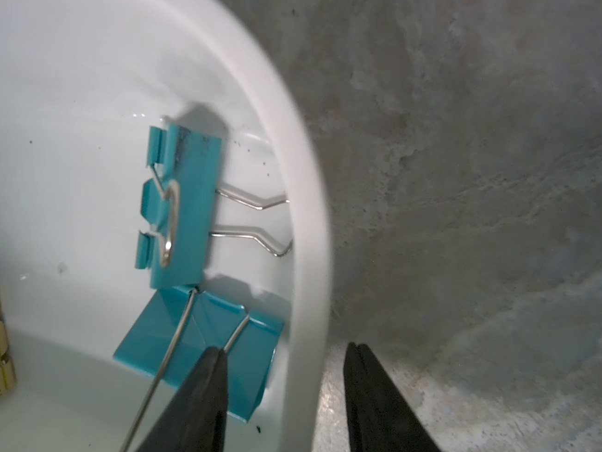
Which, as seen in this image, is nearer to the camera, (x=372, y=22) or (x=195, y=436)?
(x=195, y=436)

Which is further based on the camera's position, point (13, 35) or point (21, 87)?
point (21, 87)

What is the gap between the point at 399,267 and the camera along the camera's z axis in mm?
115

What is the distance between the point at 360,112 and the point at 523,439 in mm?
116

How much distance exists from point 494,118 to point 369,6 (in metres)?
0.056

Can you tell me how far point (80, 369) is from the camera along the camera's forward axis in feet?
0.443

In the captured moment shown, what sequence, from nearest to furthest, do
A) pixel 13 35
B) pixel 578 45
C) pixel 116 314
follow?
pixel 13 35 < pixel 578 45 < pixel 116 314

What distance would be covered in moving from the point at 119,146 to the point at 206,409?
0.099 meters

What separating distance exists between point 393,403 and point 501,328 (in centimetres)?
6.5

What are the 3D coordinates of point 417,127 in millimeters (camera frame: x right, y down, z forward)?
(40, -32, 113)

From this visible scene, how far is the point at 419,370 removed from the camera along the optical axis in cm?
11.2

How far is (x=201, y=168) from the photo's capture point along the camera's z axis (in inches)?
4.39

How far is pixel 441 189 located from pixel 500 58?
43 millimetres

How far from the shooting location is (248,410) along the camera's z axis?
104mm

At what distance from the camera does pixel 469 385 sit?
0.360ft

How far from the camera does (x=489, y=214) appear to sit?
0.110 meters

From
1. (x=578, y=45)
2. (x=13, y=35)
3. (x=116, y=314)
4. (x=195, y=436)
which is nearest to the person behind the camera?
(x=195, y=436)

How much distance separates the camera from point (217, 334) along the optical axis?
114mm

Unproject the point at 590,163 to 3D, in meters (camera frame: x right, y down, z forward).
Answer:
(0.090, -0.018, 0.106)

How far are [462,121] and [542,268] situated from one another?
52 millimetres

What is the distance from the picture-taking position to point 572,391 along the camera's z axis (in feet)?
0.347

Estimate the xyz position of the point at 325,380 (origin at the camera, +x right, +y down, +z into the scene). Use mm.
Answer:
(9, 55, 119)
